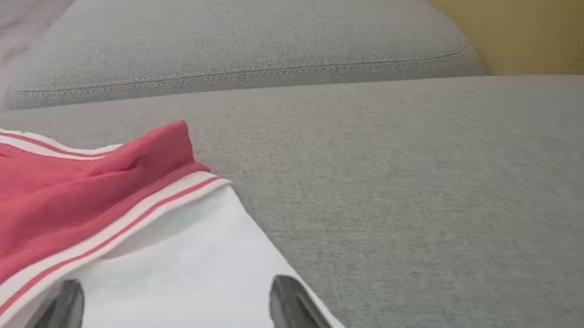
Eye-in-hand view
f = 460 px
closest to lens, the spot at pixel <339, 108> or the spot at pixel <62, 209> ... spot at pixel <62, 209>
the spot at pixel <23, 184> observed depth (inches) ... 8.1
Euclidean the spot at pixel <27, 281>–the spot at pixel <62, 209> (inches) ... 1.5
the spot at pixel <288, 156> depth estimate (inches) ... 9.9
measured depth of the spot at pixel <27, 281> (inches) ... 5.8
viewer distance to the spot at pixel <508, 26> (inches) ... 23.2
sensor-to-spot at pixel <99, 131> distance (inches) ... 10.9
